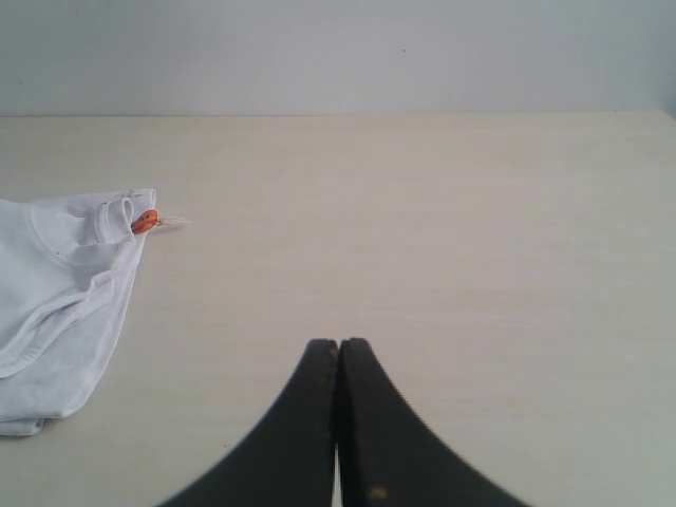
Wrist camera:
Camera-to-point (458, 53) range?
60.4 centimeters.

Point (658, 299) is it farther from camera than point (113, 487)?
Yep.

Check whether point (393, 331) lies at a greater depth than point (25, 220).
Nope.

How far does the camera sit from point (294, 417)?
8.3 centimeters.

How far away from the viewer does point (73, 31) sit?
57.7 centimeters.

How far are point (393, 331) and point (113, 487) from each other?
19.1 centimeters.

